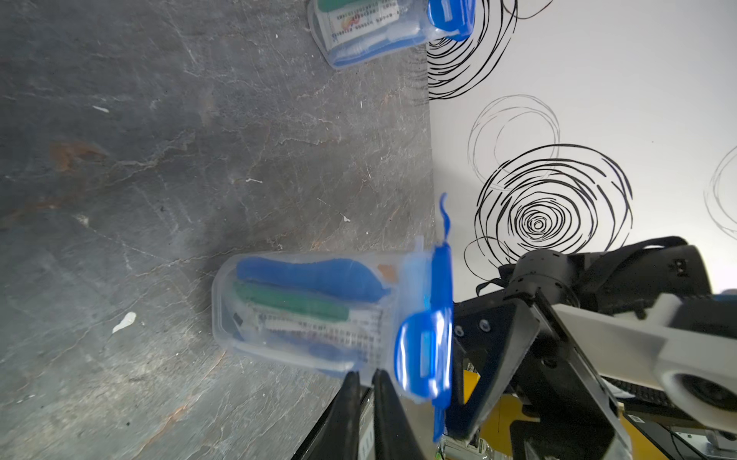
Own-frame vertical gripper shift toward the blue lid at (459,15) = Up
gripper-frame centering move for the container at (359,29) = 1 centimetre left / 14 centimetres up
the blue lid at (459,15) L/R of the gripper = Right
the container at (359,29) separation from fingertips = 27 centimetres
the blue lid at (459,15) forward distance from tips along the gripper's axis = 20 centimetres
